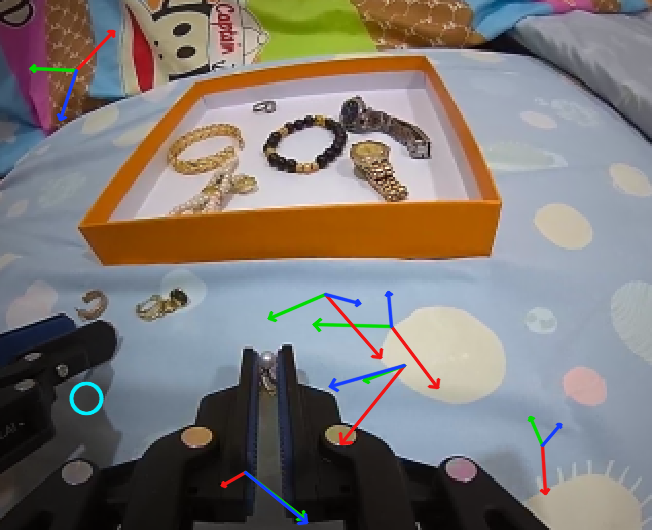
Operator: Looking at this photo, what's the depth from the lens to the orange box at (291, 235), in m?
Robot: Roughly 0.167 meters.
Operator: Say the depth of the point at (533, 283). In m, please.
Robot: Close to 0.153 meters.
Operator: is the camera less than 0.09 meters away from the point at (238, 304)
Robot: no
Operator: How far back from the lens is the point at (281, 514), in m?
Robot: Maybe 0.104 meters.
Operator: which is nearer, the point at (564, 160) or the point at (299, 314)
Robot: That would be the point at (299, 314).
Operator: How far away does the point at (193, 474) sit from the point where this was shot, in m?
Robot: 0.067 meters or so.
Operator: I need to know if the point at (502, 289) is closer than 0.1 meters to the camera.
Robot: no
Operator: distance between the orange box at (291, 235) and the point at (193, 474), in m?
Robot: Straight line: 0.115 meters.
